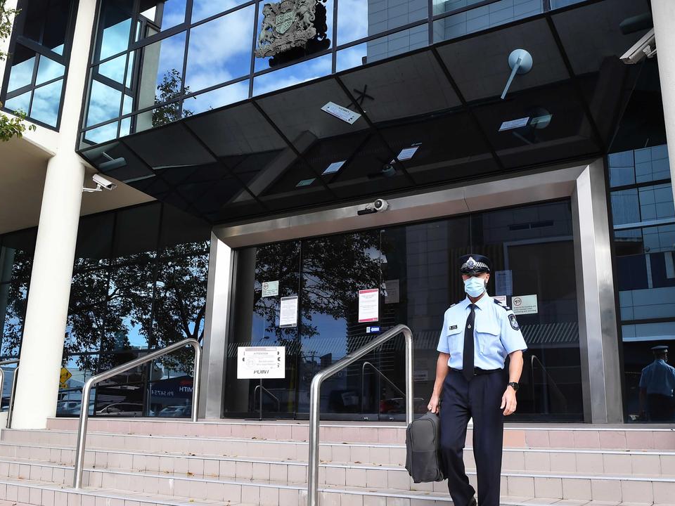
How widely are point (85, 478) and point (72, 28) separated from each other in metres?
7.78

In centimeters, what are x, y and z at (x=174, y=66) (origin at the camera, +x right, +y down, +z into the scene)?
(-232, -267, 980)

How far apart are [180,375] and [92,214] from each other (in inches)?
170

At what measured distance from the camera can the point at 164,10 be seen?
408 inches

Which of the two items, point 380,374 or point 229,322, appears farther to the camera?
point 229,322

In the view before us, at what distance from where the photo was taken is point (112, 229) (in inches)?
517

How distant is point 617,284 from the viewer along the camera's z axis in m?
7.40

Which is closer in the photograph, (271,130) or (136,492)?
(136,492)

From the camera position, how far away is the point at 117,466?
6881mm

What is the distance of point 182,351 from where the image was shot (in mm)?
11197

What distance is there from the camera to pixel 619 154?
7.68 m

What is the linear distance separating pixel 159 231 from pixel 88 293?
2.00m

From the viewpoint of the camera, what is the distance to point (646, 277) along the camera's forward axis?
7.29 m

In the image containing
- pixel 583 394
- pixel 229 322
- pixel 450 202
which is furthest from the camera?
pixel 229 322

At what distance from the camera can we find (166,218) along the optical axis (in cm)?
1224

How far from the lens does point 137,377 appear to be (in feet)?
37.8

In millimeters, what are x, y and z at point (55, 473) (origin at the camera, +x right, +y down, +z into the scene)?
(-2786, 2187, 6877)

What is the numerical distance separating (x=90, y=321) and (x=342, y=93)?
286 inches

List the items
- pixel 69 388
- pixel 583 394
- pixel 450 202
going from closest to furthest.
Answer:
1. pixel 583 394
2. pixel 450 202
3. pixel 69 388

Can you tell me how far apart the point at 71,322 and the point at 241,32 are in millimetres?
6780

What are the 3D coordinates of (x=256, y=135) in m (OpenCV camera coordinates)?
(-1.06, -1.57, 9.05)

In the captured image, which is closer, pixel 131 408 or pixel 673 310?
pixel 673 310

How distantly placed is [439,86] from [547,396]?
3.72 meters
